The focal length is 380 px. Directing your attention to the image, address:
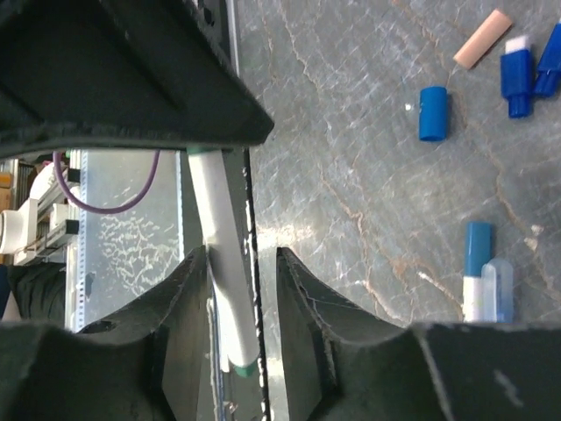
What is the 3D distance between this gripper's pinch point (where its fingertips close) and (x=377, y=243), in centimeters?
14.4

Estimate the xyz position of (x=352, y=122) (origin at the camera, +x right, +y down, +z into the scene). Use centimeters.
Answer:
(5.3, -6.6, 29.1)

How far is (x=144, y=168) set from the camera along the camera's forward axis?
53.3 centimetres

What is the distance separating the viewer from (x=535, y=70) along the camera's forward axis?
0.212 m

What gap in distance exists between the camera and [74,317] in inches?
27.10

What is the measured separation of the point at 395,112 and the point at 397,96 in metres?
0.011

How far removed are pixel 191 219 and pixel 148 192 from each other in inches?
4.83

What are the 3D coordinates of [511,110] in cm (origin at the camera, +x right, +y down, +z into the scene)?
(12.1, -5.3, 21.1)

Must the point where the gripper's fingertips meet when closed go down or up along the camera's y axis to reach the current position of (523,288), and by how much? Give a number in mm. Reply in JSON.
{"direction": "down", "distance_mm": 23}

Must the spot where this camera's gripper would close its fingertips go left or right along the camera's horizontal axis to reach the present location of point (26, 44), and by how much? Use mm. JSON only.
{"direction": "left", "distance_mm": 49}

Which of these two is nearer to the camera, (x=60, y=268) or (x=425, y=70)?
(x=425, y=70)

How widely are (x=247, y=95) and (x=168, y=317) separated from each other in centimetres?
9.0

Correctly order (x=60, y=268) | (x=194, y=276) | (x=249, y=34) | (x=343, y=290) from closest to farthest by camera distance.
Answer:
(x=194, y=276), (x=343, y=290), (x=249, y=34), (x=60, y=268)

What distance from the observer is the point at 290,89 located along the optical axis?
1.117ft

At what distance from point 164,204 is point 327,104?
0.263 metres

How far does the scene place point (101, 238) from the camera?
24.67 inches

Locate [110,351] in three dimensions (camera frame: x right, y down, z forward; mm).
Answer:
(-17, 14, 36)

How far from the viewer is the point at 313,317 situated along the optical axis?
0.265 ft

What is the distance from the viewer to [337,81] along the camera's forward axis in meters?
0.306

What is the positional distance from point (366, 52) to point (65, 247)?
75.9cm

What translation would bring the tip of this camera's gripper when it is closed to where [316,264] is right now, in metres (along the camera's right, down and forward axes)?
(0.042, 0.025, 0.154)

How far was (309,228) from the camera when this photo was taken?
1.017 feet

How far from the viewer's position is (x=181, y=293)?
0.096 m

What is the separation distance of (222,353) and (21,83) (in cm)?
32.8

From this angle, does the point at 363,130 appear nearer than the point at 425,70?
No

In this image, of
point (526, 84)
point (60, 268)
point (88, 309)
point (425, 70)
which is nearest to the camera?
point (526, 84)

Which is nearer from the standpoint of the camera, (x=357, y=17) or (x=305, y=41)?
(x=357, y=17)
